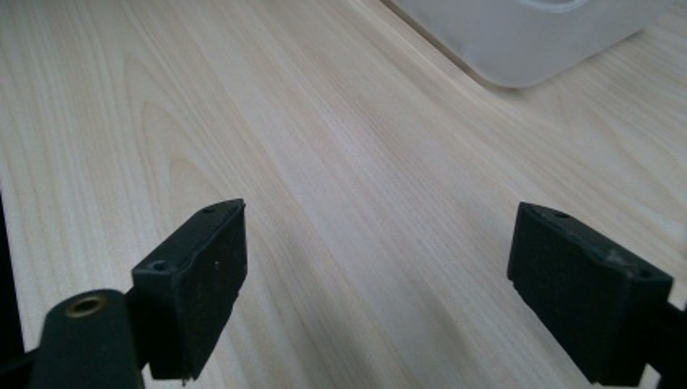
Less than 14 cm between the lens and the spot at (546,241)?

Yep

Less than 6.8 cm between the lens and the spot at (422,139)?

Nope

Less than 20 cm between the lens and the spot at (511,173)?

Yep

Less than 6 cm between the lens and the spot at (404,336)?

Nope

